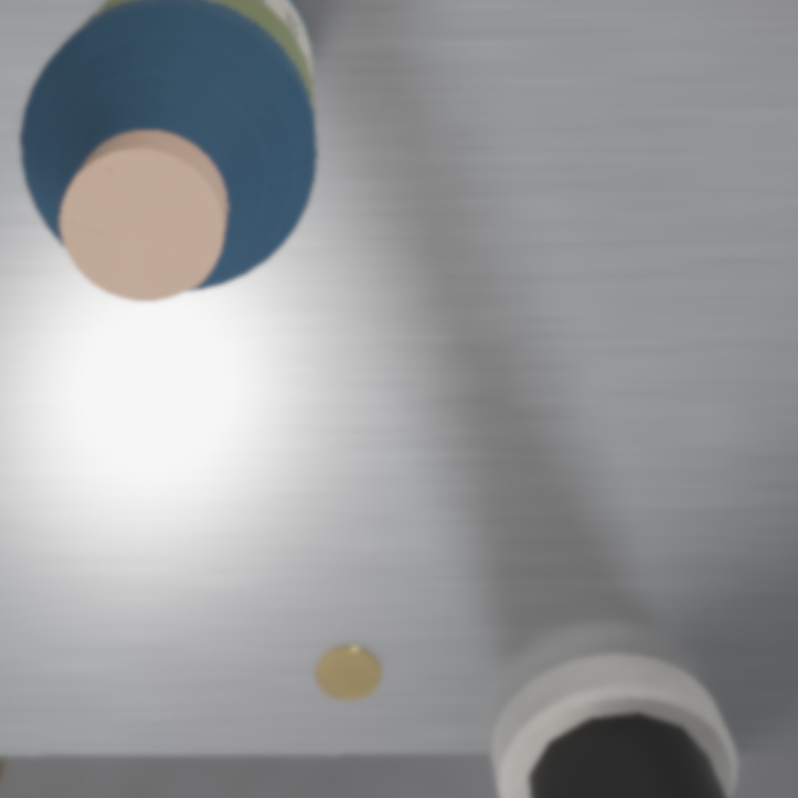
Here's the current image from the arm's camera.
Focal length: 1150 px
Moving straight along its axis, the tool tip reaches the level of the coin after 26.2 centimetres.
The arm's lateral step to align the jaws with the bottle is 2.9 centimetres left.
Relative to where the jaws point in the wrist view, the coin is 24.4 centimetres down.
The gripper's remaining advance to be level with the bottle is 13.5 centimetres.
